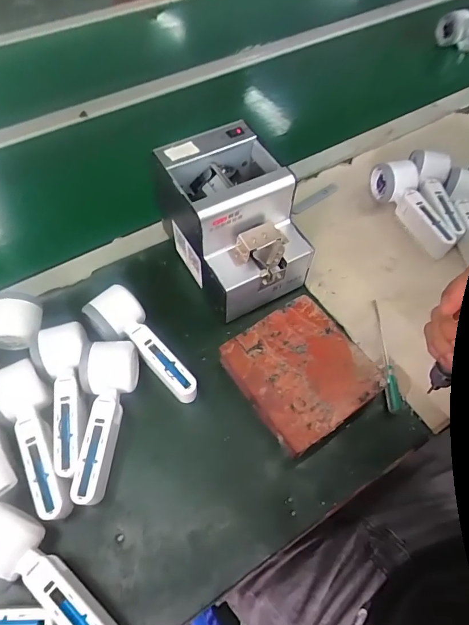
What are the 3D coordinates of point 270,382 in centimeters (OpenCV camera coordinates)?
(3.9, 7.6, 43.7)

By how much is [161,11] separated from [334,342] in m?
1.063

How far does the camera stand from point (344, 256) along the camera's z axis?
1.907 ft

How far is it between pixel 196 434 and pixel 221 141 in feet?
1.109

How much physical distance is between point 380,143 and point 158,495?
2.123 ft

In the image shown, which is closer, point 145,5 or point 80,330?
point 80,330

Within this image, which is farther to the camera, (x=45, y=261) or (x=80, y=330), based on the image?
(x=45, y=261)

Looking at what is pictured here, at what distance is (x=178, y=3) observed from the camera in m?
1.096

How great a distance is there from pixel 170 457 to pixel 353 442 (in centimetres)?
20.1

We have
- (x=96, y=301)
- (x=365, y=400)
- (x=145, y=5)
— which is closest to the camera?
(x=365, y=400)

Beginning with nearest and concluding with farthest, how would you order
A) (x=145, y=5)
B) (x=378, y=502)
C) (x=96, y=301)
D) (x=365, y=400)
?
(x=365, y=400), (x=96, y=301), (x=378, y=502), (x=145, y=5)

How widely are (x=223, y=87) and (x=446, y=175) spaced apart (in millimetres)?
522

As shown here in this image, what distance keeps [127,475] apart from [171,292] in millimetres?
227

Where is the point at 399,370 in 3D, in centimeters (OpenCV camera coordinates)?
(19.9, 7.0, 48.5)

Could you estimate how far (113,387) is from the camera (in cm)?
43.4

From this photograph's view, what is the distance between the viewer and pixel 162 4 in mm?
1059

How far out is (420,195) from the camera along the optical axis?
58.4 cm

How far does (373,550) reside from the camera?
0.481 metres

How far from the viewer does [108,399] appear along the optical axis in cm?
42.6

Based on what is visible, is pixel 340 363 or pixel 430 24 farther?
pixel 430 24

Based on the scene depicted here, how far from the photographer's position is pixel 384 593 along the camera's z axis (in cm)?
43.6

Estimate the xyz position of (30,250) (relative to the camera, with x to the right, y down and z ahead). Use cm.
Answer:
(-50.9, -15.6, 101.3)

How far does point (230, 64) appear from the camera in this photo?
0.842m
